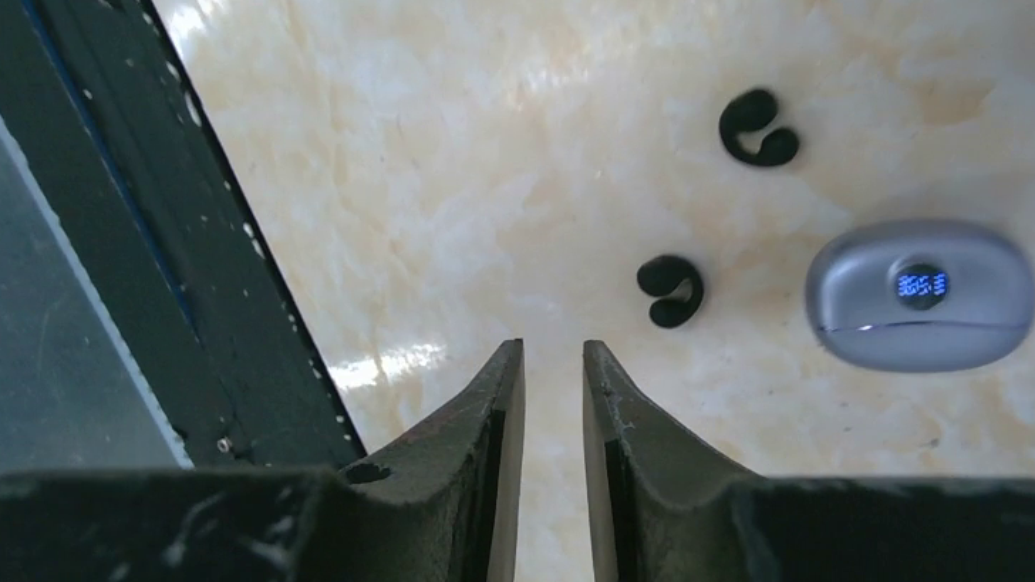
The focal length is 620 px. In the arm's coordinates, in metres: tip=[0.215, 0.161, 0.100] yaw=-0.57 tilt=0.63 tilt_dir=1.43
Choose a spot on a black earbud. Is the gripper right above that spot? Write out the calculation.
Black earbud: pixel (668, 275)
Where the gripper would land: (628, 255)
Offset right in the image ~ 0.017 m
Offset up in the image ~ -0.004 m
Image right, in the arm's axes = (cos(yaw), sin(yaw)) = (cos(-0.57), sin(-0.57)) = (0.842, -0.540)
Image up, in the arm's axes = (-sin(yaw), cos(yaw)) = (0.540, 0.842)
Move = offset right * image right + offset up * image up = 0.017 * (0.842, -0.540) + (-0.004) * (0.540, 0.842) = (0.012, -0.013) m
New position = tip + move = (0.215, 0.161) + (0.012, -0.013) = (0.227, 0.148) m
Distance to move = sqrt(0.012**2 + (-0.013)**2) = 0.018 m
Lined up (within 0.02 m)? 0.018 < 0.02, so yes
